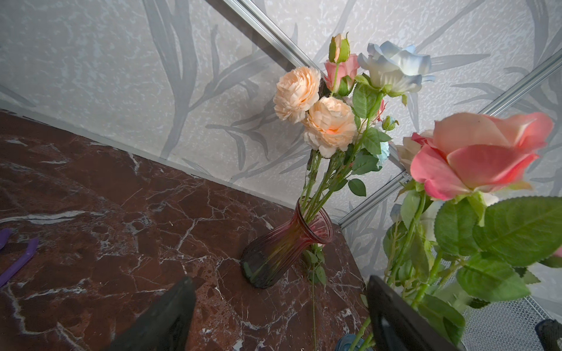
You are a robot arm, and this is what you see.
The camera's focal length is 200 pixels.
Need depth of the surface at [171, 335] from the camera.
About 0.079 meters

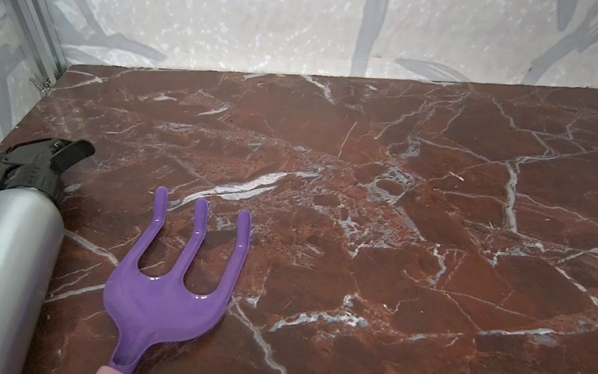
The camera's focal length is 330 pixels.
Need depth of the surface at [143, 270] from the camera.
About 0.187 meters

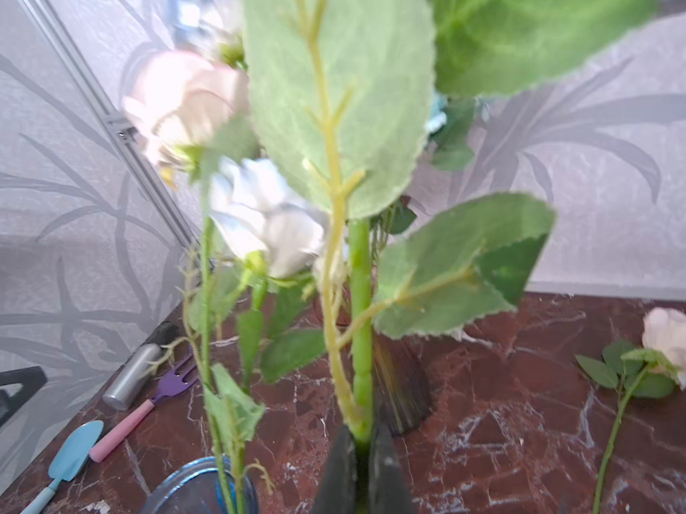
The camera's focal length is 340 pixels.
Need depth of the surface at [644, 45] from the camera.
About 0.356 meters

